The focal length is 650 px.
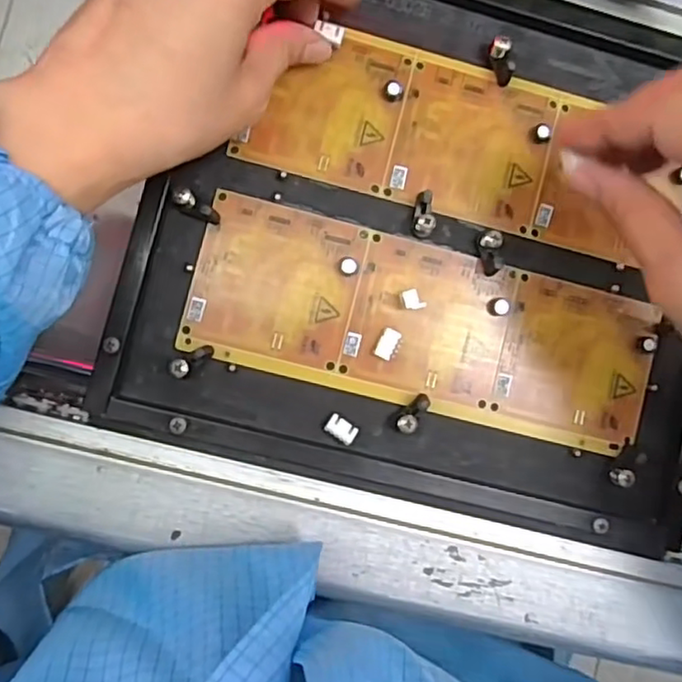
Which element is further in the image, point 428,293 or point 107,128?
point 428,293

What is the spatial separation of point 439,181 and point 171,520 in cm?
19.0

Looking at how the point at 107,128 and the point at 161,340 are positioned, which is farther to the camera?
the point at 161,340

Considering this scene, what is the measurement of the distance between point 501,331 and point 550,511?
0.085m

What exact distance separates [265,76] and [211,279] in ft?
0.294

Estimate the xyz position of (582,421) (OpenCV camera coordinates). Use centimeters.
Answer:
(11.2, 3.7, 29.8)

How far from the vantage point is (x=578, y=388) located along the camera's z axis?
29.8 centimetres

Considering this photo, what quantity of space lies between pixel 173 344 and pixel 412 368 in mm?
107

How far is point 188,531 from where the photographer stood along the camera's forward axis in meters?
0.282

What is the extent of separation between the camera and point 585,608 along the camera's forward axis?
0.291 metres

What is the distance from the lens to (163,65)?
0.211 metres

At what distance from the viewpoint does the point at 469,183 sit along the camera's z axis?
0.295 m

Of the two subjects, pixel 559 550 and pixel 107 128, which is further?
pixel 559 550

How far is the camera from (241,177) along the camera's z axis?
0.949 feet

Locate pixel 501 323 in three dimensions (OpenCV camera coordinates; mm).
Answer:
(74, -8, 295)

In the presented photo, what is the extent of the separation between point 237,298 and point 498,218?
12.4cm

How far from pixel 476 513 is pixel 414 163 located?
0.162 meters

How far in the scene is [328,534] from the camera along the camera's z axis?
0.935ft

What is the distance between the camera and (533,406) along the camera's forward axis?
0.978 ft

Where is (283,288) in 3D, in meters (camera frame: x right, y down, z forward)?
(-0.026, -0.024, 0.291)

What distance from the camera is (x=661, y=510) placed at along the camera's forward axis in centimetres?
29.6
